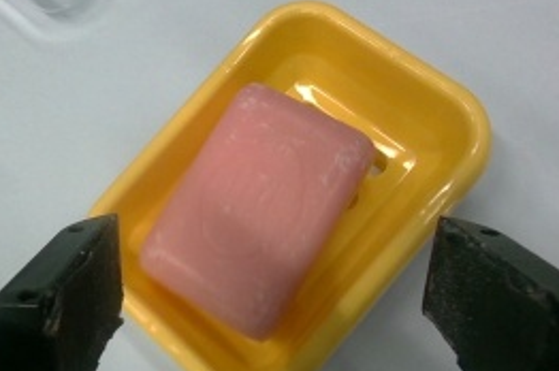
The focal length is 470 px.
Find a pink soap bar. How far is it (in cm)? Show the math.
Location: (267, 188)
Edges: (197, 304), (315, 108)
Size in the image = sqrt((315 - 197)**2 + (304 - 108)**2) = 229 px
Physical size ~ 7.4 cm
Depth = focal length * physical size / size in the image = 470 * 7.4 / 229 = 15.2 cm
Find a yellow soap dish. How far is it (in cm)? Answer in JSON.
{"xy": [312, 52], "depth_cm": 17.7}
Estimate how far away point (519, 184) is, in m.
0.175
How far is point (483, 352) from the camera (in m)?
0.082
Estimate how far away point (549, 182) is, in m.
0.174
